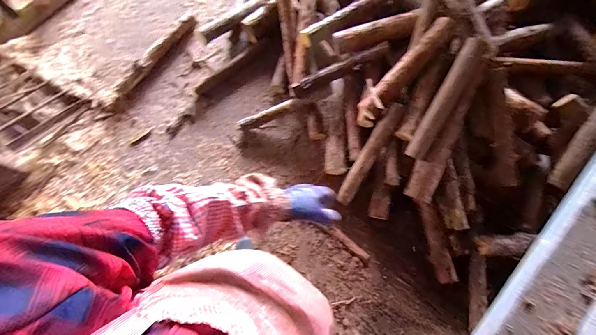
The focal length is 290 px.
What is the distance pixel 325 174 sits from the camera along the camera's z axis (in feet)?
4.783

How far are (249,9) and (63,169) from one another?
4.480 ft

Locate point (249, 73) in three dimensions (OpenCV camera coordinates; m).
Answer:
(-0.284, -0.551, 1.705)

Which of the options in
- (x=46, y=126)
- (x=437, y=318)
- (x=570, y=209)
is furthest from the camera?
(x=46, y=126)

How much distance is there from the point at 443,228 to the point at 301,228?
0.624 meters

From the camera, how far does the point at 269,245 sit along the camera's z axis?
1.368 metres

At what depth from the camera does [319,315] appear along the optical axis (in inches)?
28.25

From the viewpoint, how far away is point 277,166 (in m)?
1.500

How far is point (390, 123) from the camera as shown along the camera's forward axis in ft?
4.244

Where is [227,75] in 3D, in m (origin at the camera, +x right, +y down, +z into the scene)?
(-0.400, -0.527, 1.668)

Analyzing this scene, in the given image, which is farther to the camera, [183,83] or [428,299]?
[183,83]

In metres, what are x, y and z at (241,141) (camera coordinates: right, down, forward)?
(-0.294, -0.139, 1.530)

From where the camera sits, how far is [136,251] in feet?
0.988

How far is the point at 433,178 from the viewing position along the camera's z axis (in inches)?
48.96

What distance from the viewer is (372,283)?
130.2cm

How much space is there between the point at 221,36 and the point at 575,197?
167.0 cm

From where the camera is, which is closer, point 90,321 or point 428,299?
point 90,321

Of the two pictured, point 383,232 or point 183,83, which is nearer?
point 383,232

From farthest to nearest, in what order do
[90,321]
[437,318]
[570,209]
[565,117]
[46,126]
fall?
[46,126] > [565,117] > [437,318] > [570,209] > [90,321]

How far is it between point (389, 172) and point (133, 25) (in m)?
1.789

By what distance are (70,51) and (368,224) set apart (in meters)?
1.997

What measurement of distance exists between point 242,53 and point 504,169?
57.91 inches

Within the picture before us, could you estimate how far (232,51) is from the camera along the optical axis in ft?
5.546
